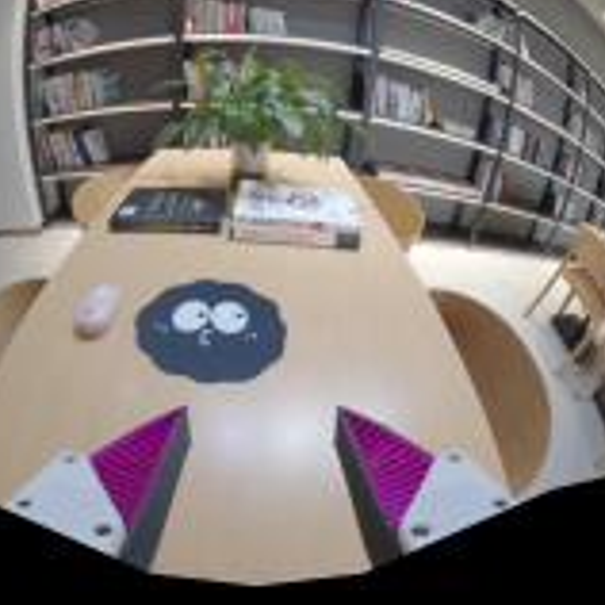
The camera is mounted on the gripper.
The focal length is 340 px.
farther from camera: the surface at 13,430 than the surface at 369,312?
Nope.
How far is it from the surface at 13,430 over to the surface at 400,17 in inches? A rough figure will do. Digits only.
103
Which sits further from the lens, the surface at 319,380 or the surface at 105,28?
surface at 105,28
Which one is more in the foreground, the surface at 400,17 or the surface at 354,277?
surface at 354,277
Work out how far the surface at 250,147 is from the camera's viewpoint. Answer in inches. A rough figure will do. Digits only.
26
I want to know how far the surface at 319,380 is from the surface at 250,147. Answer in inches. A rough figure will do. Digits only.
20
